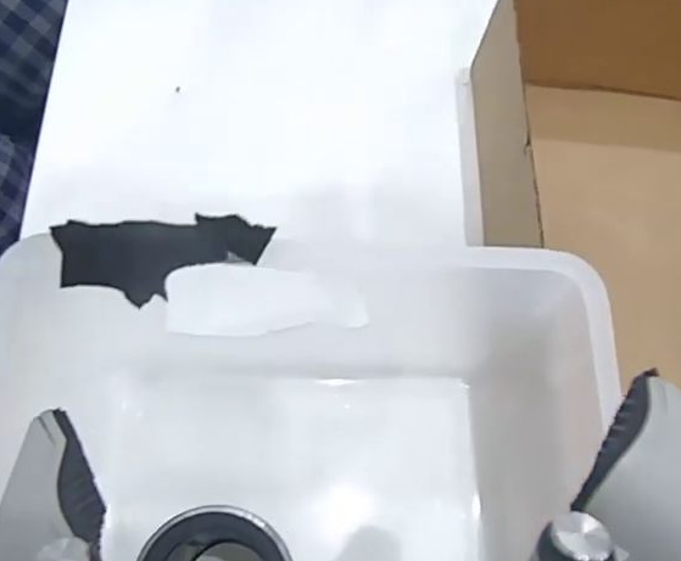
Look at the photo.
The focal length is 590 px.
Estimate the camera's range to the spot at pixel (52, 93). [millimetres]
334 millimetres
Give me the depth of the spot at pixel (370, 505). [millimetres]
250 millimetres
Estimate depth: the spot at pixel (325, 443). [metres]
0.261 metres
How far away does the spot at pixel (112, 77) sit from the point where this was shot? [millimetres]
344 millimetres
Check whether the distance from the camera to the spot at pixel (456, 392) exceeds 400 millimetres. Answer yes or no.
no
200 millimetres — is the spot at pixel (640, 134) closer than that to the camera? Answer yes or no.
no
